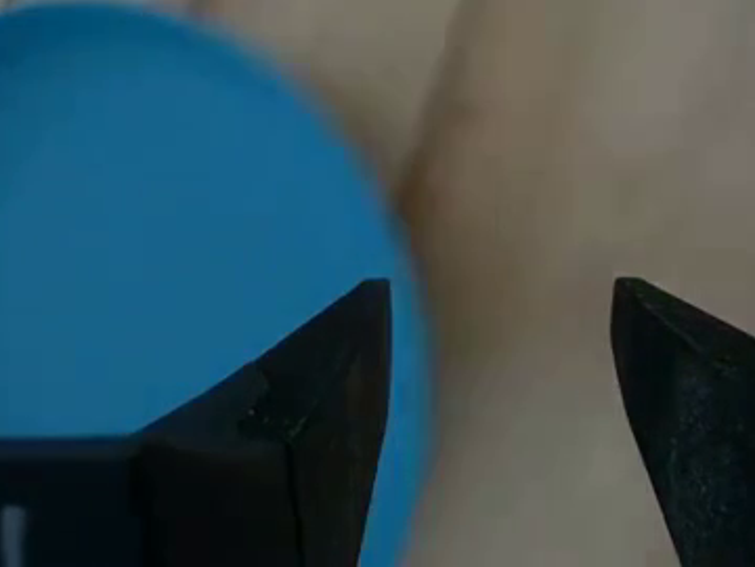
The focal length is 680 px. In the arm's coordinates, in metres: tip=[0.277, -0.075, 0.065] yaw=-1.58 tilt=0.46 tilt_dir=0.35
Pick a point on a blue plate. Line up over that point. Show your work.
Blue plate: at (93, 211)
Spot straight below the gripper: (537, 289)
Offset right in the picture: about -0.132 m
Offset up in the picture: about 0.022 m
Picture right, in the arm's axes = (cos(yaw), sin(yaw)) = (cos(-1.58), sin(-1.58)) = (-0.009, -1.000)
Picture up, in the arm's axes = (-sin(yaw), cos(yaw)) = (1.000, -0.009)
Move = offset right * picture right + offset up * picture up = -0.132 * (-0.009, -1.000) + 0.022 * (1.000, -0.009) = (0.023, 0.132) m
Goal = tip + move = (0.277, -0.075) + (0.023, 0.132) = (0.300, 0.057) m
Length of the move = sqrt(0.023^2 + 0.132^2) = 0.134 m
Lined up before the move (within 0.02 m)? 0.134 >= 0.02, so no
